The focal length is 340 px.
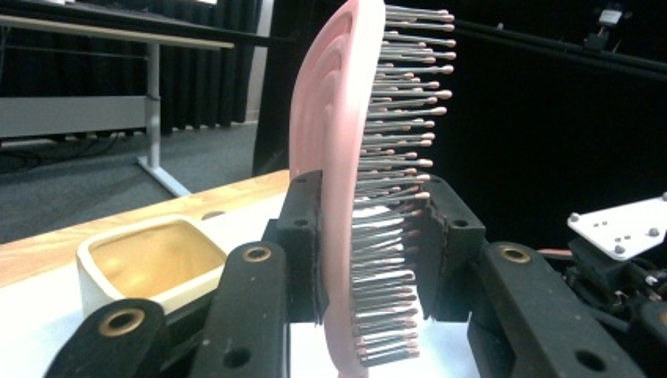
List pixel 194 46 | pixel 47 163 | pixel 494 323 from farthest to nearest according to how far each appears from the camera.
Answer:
pixel 47 163, pixel 194 46, pixel 494 323

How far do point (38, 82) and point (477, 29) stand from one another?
5.839 feet

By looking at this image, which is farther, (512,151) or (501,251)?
(512,151)

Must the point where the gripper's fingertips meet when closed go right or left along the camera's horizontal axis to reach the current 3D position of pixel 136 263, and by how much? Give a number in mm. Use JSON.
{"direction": "left", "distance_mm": 165}

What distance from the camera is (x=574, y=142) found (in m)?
0.936

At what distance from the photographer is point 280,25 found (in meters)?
1.347

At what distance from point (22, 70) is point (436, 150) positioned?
1.714m

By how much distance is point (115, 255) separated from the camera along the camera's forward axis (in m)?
0.253

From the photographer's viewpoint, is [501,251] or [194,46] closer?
[501,251]

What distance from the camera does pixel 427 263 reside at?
0.287 ft

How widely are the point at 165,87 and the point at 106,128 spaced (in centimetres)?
59.7

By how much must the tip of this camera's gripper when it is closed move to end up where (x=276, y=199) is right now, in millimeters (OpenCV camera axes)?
(-105, 9, 454)

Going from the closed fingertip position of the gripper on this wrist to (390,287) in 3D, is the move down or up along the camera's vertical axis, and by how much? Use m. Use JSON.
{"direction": "down", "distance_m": 0.019}

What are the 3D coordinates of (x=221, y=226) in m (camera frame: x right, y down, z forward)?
(-0.155, 0.050, 0.469)

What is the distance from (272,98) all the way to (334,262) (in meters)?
1.453

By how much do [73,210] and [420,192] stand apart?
5.469 ft

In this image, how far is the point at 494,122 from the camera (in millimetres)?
1043

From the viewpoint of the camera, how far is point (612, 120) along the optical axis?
88.3 centimetres

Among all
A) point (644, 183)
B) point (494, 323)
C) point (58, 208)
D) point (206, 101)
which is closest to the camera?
point (494, 323)

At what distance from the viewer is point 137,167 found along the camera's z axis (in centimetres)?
175.9

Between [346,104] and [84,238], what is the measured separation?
0.460 metres

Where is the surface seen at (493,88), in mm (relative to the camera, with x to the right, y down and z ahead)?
(482, -303, 1026)

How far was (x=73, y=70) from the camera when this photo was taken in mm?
1548

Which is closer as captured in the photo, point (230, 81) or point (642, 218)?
point (642, 218)

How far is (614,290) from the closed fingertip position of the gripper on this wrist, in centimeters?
26.2

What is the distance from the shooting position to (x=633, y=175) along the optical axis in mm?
884

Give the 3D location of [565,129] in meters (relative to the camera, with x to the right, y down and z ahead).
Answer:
(0.645, -0.166, 0.942)
